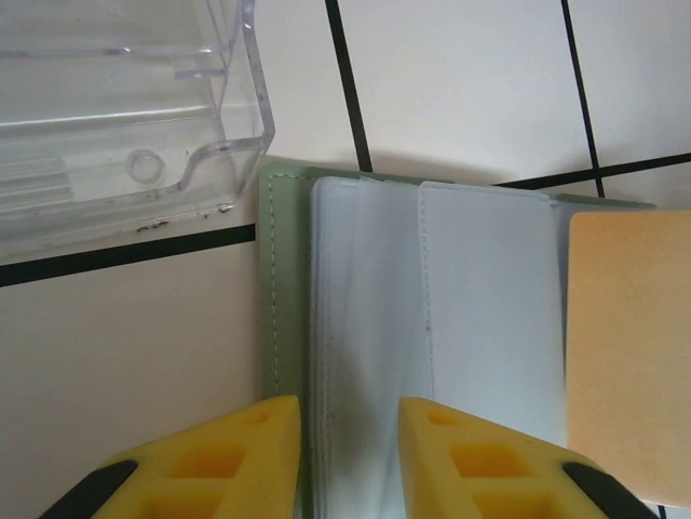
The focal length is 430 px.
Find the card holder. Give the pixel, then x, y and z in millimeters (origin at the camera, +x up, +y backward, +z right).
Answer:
(486, 303), at (-12, -120, 40)

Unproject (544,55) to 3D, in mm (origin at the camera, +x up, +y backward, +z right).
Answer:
(74, -151, 72)

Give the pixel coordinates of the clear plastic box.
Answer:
(119,119)

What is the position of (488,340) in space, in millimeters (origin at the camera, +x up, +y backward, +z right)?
(-22, -119, 41)

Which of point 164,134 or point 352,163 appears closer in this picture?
point 164,134

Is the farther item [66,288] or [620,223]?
[620,223]

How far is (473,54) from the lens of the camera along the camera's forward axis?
0.14 meters

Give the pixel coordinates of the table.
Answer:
(130, 346)

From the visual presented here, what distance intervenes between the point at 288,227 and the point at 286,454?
51 millimetres

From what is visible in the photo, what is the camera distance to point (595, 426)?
12.8cm

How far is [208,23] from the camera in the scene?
0.328 feet

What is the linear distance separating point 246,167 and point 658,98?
0.18 m

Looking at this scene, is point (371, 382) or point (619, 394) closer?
point (371, 382)

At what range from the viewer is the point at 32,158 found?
83 millimetres

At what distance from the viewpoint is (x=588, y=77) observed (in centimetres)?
16.2

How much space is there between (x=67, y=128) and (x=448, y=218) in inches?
3.59

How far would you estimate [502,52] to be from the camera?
0.14 meters

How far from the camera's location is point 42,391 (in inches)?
3.21

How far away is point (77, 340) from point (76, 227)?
2.3cm

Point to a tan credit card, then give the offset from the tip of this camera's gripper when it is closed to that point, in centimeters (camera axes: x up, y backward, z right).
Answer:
[632,357], offset (0.6, -3.0, 8.3)

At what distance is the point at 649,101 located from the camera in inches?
7.02
